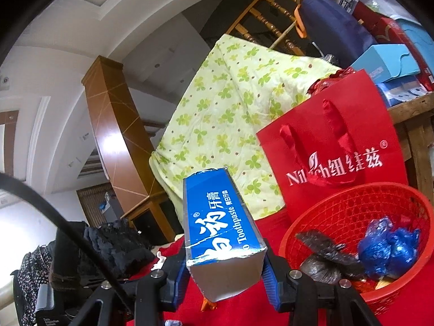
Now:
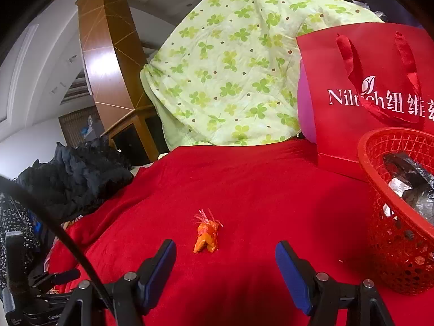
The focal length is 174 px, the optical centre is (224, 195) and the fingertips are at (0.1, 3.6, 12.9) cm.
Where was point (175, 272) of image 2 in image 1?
[187, 324]
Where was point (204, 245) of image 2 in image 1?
[207, 306]
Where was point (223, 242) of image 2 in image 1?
[221, 303]
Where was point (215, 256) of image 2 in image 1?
[216, 312]
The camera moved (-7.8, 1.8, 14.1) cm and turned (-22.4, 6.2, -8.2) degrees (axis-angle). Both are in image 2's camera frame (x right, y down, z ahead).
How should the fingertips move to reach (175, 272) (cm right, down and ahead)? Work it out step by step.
Same point in image 1: (187, 324)
Lens distortion: too large to triangulate
Estimated depth ≈ 27.1 cm
Right of the camera ≈ -8.5 cm
Down from the camera ≈ 13.4 cm
Offset = (right, down, depth) - fingertips = (-8.5, 13.4, 27.1) - (0.1, 3.6, 12.9) = (-8.6, 9.8, 14.2) cm
Would the fingertips close on that exact spot? no
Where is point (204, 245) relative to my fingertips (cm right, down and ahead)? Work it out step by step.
Same point in image 1: (207, 306)
Lens distortion: too large to triangulate
Estimated depth ≈ 30.0 cm
Right of the camera ≈ -3.5 cm
Down from the camera ≈ 9.1 cm
Offset = (right, down, depth) - fingertips = (-3.5, 9.1, 30.0) - (0.1, 3.6, 12.9) = (-3.6, 5.5, 17.1) cm
Would the fingertips close on that exact spot? no
